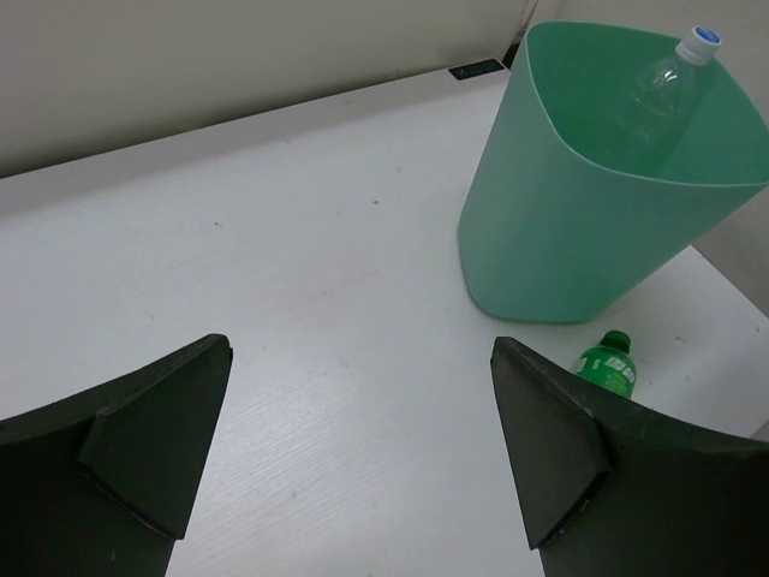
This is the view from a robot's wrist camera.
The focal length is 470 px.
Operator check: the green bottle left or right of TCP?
right
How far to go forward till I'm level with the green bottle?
approximately 170 mm
